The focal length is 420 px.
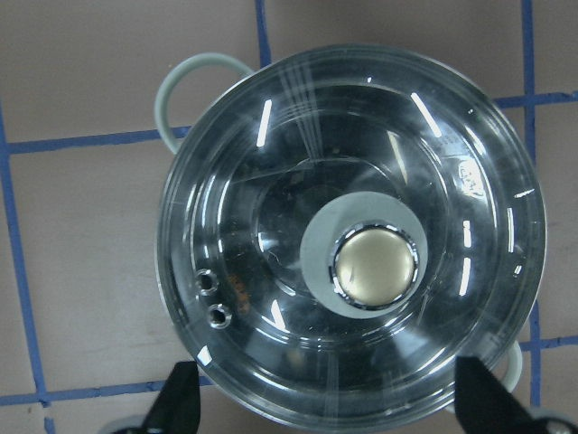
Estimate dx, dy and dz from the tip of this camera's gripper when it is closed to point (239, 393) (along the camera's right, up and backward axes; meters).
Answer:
(-0.046, -0.057, -0.111)

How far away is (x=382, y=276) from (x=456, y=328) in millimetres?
120

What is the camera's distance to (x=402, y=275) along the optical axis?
20.2 centimetres

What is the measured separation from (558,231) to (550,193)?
1.51 inches

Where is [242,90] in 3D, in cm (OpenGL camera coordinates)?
(-3.1, 7.7, -25.7)

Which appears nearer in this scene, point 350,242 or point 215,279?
point 350,242

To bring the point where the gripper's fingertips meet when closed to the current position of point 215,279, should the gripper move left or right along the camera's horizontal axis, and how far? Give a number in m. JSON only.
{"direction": "left", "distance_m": 0.065}

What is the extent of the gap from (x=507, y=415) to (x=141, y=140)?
0.35 meters

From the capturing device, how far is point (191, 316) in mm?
270

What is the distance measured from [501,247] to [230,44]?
0.28 meters

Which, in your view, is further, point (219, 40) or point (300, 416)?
point (219, 40)

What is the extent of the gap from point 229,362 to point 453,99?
0.22 metres

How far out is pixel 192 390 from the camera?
137mm

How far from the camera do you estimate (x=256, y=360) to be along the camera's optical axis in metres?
0.28

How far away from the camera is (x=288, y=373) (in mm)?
285

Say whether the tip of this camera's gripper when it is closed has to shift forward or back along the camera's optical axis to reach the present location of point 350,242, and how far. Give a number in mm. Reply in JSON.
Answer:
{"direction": "forward", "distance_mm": 41}

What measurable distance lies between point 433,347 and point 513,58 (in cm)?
27.4

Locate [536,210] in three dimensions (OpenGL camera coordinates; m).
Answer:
(0.153, 0.004, -0.261)

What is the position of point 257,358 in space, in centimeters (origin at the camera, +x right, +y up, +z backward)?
(-2.4, -9.7, -28.5)

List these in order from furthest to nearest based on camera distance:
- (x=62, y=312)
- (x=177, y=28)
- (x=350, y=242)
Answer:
(x=62, y=312)
(x=177, y=28)
(x=350, y=242)

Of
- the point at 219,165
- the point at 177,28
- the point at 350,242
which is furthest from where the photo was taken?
the point at 177,28

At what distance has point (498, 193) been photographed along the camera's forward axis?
0.892 ft

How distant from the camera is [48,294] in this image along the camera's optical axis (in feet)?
1.30

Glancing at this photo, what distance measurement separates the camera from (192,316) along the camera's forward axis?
10.63 inches

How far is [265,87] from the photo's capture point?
261 millimetres

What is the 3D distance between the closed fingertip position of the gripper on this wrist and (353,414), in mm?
138
